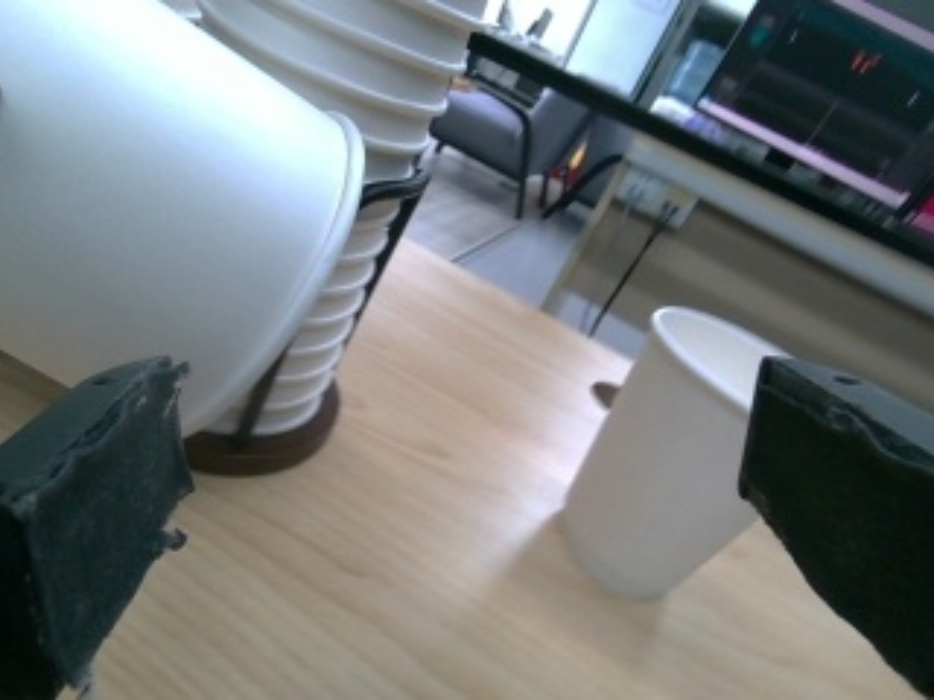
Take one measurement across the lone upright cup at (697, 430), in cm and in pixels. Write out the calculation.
Actual span ≈ 13.2 cm
Edge pixels: (620, 594), (744, 331)
Span in the image = √((744 − 620)² + (594 − 331)²) = 291 px
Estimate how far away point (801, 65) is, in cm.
156.6
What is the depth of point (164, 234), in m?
0.11
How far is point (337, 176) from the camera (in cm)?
12.8
